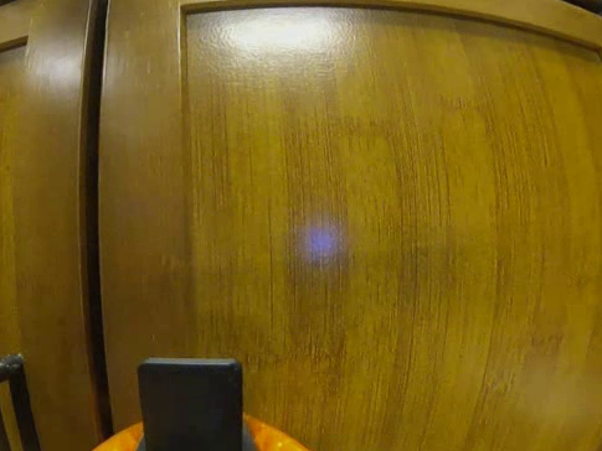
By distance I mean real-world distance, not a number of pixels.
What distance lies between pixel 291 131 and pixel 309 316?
0.243ft

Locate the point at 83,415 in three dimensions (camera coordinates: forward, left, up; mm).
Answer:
(123, 82, -87)

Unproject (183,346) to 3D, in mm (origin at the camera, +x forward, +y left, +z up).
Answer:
(131, 41, -49)

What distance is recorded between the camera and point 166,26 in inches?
5.35

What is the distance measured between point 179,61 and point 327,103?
0.058 meters

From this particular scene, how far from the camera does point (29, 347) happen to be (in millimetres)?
124

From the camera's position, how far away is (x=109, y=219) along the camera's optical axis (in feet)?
0.432

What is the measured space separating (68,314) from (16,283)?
1.11 inches

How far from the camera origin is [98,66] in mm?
138

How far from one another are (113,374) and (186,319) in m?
0.040

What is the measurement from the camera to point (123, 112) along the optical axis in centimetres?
13.4

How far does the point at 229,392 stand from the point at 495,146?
0.459ft

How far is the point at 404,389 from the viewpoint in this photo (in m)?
0.137

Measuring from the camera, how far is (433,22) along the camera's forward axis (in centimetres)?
14.4

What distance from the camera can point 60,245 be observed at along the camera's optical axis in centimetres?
12.8

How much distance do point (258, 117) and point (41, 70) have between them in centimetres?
9.7

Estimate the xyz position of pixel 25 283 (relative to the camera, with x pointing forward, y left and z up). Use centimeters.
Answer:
(12.6, 10.6, -2.5)

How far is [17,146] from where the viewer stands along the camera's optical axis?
0.130m
